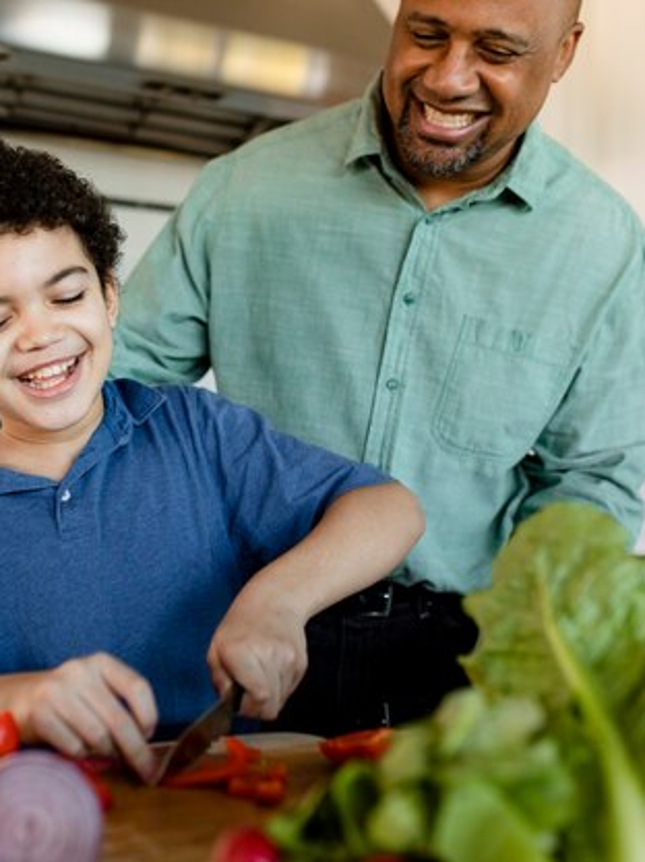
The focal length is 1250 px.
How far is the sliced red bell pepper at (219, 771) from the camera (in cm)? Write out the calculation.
Opposite edges: (172, 777), (283, 800)
True size ≈ 7.3 cm
Size in pixels = √((283 − 172)² + (800 − 777)²) = 113 px
Distance from the camera = focal length × true size ÷ size in pixels = 1250 × 7.3 ÷ 113 = 80.8 cm
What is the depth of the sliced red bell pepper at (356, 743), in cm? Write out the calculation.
Opposite edges: (320, 749), (392, 739)
True size ≈ 4.9 cm
Size in pixels = √((392 − 320)² + (749 − 739)²) = 73 px
Distance from the camera = focal length × true size ÷ size in pixels = 1250 × 4.9 ÷ 73 = 83.9 cm
